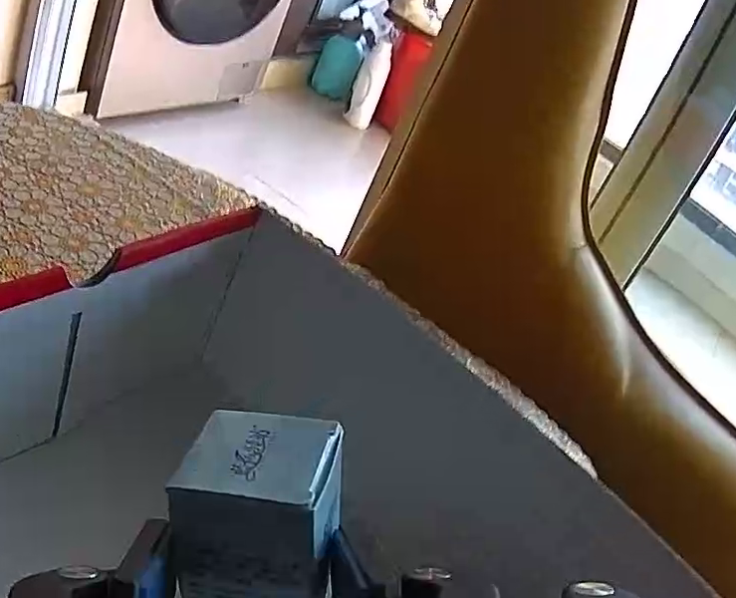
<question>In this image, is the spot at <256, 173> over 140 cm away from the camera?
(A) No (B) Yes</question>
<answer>B</answer>
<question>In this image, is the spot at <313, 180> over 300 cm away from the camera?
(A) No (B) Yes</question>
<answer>A</answer>
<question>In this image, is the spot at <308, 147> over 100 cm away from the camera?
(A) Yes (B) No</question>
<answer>A</answer>
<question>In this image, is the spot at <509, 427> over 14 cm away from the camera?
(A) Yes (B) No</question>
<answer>A</answer>
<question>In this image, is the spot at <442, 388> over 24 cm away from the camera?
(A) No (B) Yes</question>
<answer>B</answer>
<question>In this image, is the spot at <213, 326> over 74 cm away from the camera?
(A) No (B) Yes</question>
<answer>A</answer>
